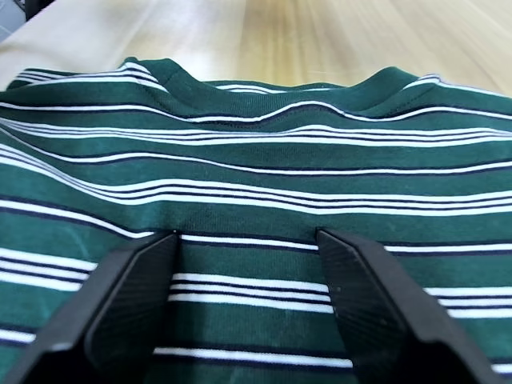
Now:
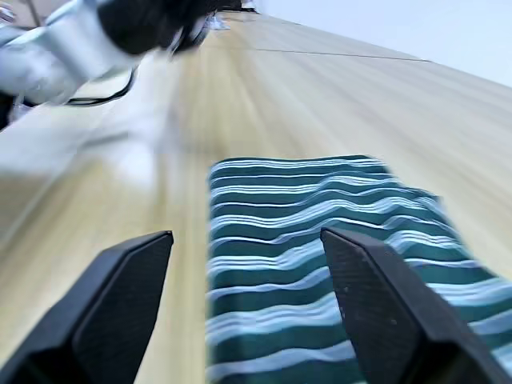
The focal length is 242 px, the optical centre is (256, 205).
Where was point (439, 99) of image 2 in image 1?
out of view
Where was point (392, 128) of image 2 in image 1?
out of view
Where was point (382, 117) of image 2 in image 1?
out of view
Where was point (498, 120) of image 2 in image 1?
out of view
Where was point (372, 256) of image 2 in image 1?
on the gripper
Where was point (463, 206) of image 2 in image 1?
out of view
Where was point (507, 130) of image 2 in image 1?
out of view
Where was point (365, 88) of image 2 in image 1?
out of view
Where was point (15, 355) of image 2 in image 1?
on the gripper
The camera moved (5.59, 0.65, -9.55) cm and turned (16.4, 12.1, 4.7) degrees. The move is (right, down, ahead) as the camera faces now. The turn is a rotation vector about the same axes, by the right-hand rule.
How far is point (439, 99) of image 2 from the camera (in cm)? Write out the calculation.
Match in image 1: out of view, so can't triangulate
Estimated depth ≈ 46.0 cm
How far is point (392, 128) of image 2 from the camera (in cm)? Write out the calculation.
Match in image 1: out of view, so can't triangulate
Estimated depth ≈ 35.1 cm
